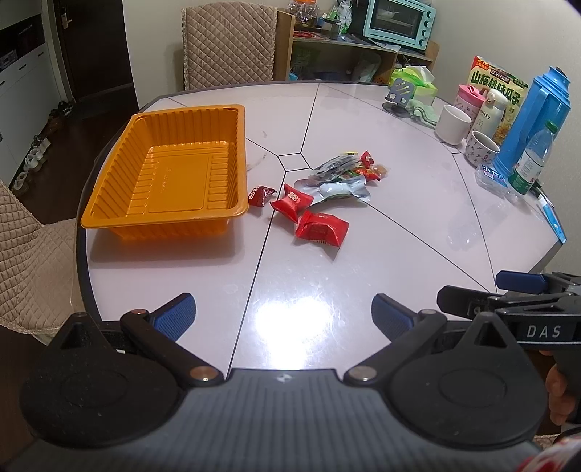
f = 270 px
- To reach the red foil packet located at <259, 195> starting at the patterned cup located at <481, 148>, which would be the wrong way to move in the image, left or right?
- Right
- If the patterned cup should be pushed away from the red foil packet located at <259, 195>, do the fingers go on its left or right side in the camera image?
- Left
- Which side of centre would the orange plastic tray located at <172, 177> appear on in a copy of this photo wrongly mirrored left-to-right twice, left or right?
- Left
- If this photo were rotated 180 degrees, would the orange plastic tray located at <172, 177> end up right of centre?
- Yes
